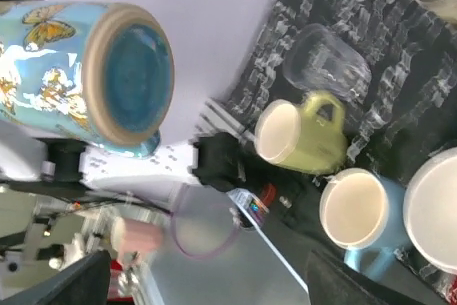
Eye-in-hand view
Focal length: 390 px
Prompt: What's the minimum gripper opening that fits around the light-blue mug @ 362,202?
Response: 0.103 meters.

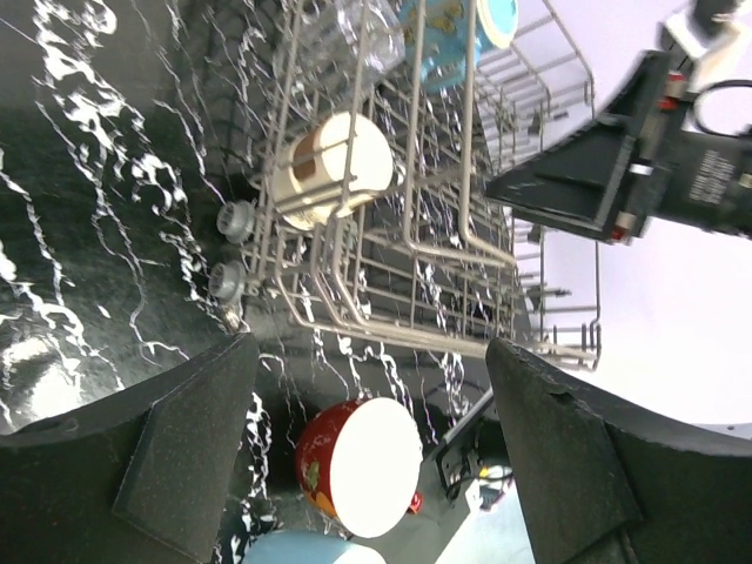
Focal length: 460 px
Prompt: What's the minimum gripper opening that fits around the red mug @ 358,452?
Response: 0.113 meters.

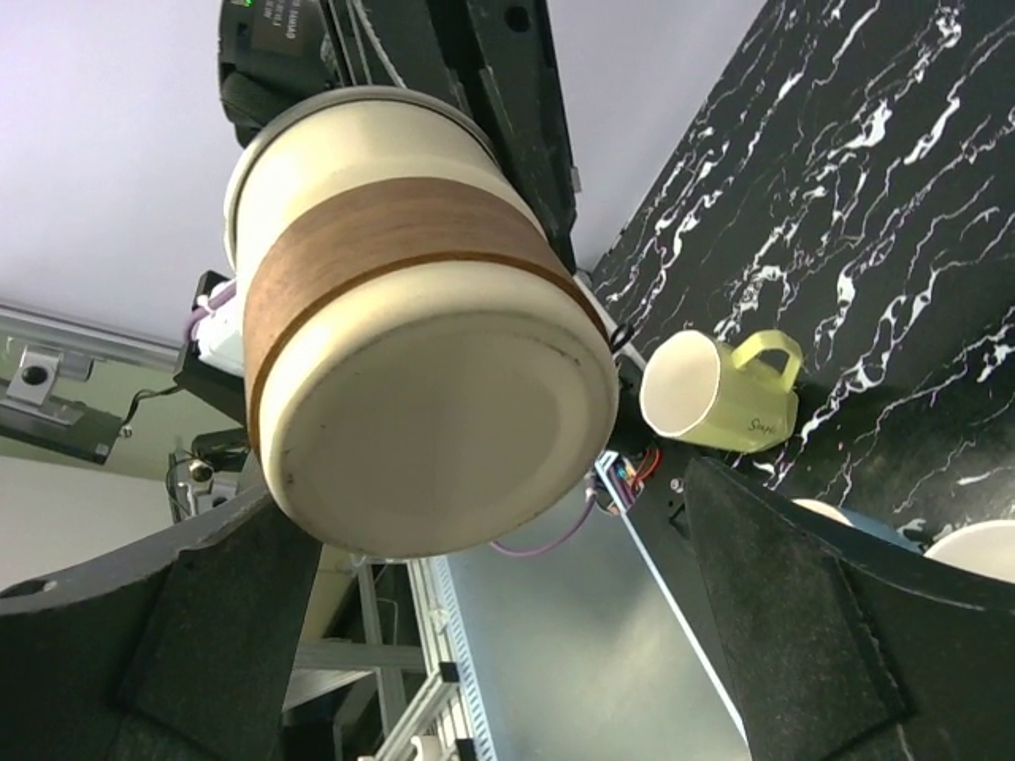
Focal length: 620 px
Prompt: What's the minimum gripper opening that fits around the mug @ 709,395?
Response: 0.116 meters.

